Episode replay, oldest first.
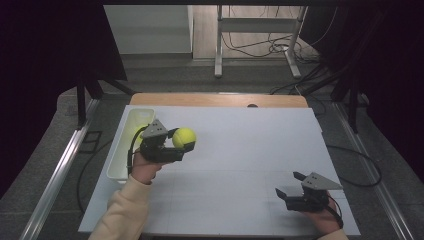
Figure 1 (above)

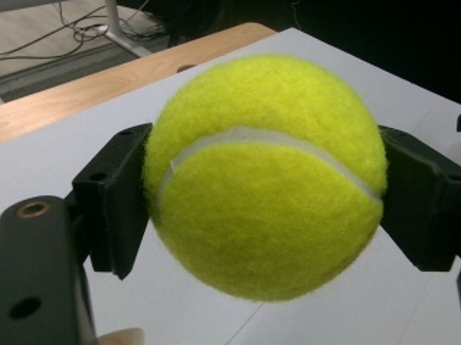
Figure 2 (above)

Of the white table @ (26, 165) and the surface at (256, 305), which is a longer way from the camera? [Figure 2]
white table @ (26, 165)
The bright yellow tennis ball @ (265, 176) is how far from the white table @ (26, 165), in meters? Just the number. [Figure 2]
0.333
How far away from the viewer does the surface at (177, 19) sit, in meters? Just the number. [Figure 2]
1.936
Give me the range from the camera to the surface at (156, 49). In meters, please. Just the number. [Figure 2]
1.954
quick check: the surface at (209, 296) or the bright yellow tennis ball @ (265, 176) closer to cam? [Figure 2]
bright yellow tennis ball @ (265, 176)
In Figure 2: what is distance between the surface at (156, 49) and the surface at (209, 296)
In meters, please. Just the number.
1.970
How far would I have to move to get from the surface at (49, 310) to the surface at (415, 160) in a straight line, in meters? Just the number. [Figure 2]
0.082
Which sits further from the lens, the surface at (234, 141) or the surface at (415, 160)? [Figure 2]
surface at (415, 160)
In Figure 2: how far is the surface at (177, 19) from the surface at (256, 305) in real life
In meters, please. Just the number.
2.026
